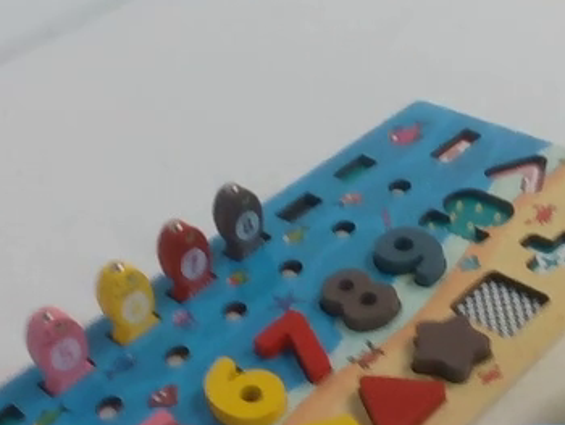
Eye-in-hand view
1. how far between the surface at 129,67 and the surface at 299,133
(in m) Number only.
0.200
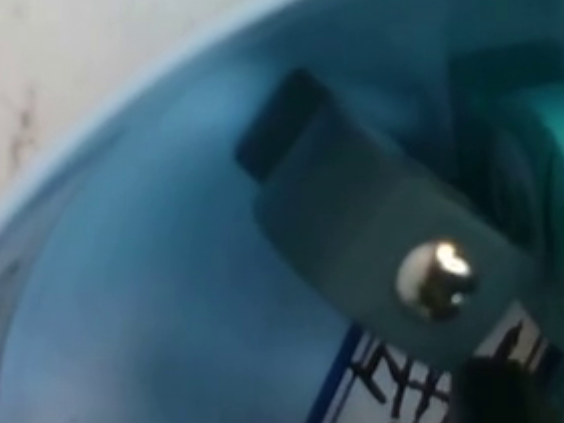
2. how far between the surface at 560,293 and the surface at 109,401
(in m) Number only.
0.053
